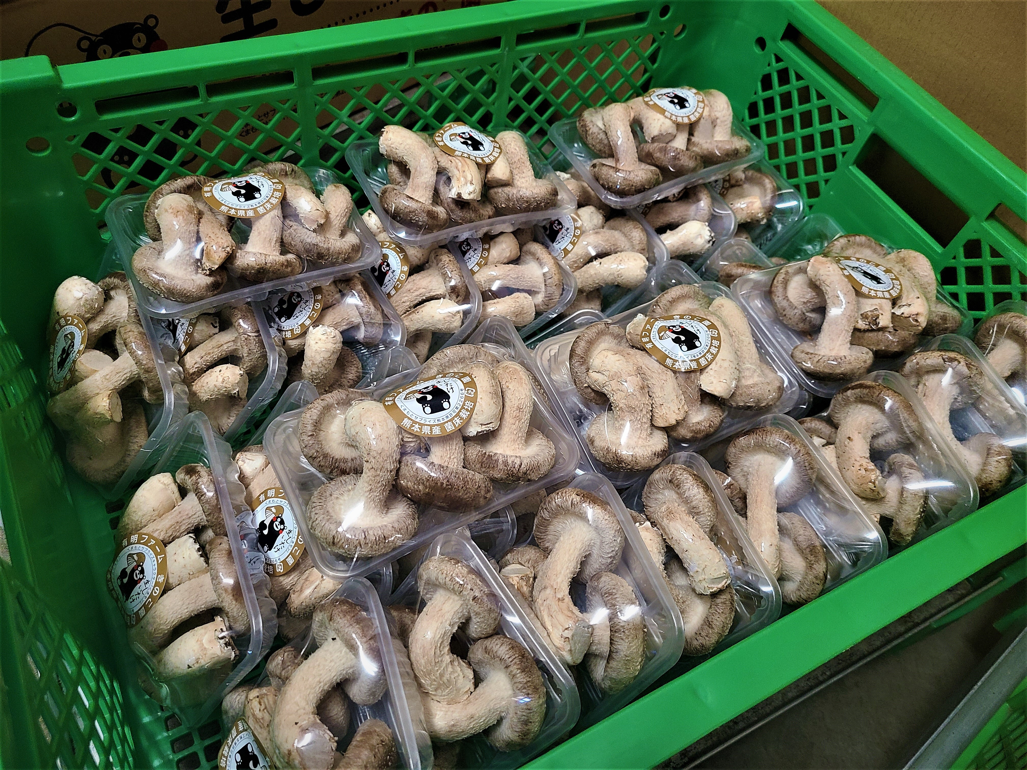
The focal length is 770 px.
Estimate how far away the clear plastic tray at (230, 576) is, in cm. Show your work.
Endpoints: (169, 434), (223, 699)
Physical span: about 12.9 cm
Span in pixels = sqrt((223 - 169)^2 + (699 - 434)^2) = 270 px
Distance = focal length * physical span / span in pixels = 770 * 12.9 / 270 = 36.8 cm
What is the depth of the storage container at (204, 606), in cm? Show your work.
Endpoints: (169, 434), (230, 690)
Physical span: about 12.5 cm
Span in pixels = sqrt((230 - 169)^2 + (690 - 434)^2) = 263 px
Distance = focal length * physical span / span in pixels = 770 * 12.5 / 263 = 36.6 cm
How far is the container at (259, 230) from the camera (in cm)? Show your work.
Endpoints: (130, 268), (360, 217)
Physical span: about 12.5 cm
Span in pixels = sqrt((360 - 130)^2 + (268 - 217)^2) = 236 px
Distance = focal length * physical span / span in pixels = 770 * 12.5 / 236 = 40.8 cm
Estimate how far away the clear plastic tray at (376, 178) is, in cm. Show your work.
Endpoints: (363, 191), (575, 200)
Physical span: about 12.6 cm
Span in pixels = sqrt((575 - 363)^2 + (200 - 191)^2) = 212 px
Distance = focal length * physical span / span in pixels = 770 * 12.6 / 212 = 45.8 cm
